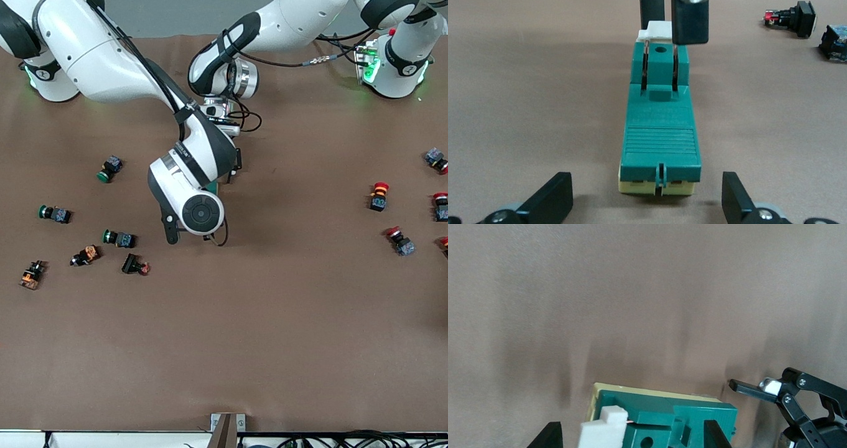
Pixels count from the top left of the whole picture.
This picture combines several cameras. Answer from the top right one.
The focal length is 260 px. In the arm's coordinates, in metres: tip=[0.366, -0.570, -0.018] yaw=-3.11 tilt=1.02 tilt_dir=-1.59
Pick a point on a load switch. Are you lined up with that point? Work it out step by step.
Load switch: at (659, 126)
Going straight down, the gripper lands at: (647, 186)
Offset right in the picture ≈ 0.006 m
Offset up in the picture ≈ 0.015 m
Picture right, in the arm's axes = (cos(yaw), sin(yaw)) = (cos(-3.11), sin(-3.11)) = (-1.000, -0.032)
Picture up, in the arm's axes = (-sin(yaw), cos(yaw)) = (0.032, -1.000)
Move = offset right * picture right + offset up * picture up = 0.006 * (-1.000, -0.032) + 0.015 * (0.032, -1.000) = (-0.006, -0.015) m
Goal = tip + move = (0.366, -0.570) + (-0.006, -0.015) = (0.360, -0.585) m
Length of the move = sqrt((-0.006)^2 + (-0.015)^2) = 0.016 m
Lined up (within 0.02 m)? 0.016 < 0.02, so yes
